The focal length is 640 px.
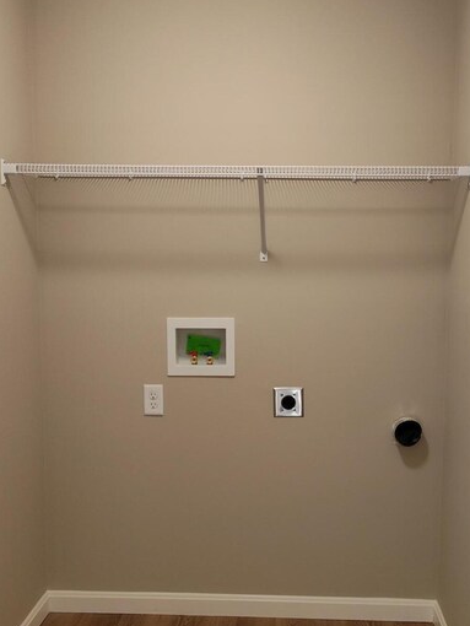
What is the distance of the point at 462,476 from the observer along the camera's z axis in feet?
7.40

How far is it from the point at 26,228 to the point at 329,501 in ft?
5.30

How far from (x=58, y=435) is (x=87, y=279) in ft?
2.15

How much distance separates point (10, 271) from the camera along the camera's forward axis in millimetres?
2351

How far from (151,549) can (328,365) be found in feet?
3.53

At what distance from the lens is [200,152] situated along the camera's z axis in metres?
2.52

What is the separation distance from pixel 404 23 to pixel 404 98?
0.90 feet

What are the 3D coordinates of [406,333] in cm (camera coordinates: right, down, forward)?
(68, 8, 251)

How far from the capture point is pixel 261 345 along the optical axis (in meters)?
2.57

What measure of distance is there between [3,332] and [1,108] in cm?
78

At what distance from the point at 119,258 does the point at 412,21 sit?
1.44 m

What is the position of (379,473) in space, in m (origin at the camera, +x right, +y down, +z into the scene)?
(0.59, 0.66, 2.57)

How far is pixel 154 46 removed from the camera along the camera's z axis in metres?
2.50

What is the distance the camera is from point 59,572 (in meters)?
2.72

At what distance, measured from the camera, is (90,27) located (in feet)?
8.24

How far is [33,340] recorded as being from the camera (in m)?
2.57

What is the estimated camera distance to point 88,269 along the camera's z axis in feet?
8.51

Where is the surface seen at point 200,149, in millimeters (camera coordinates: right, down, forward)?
(-132, -636, 2519)
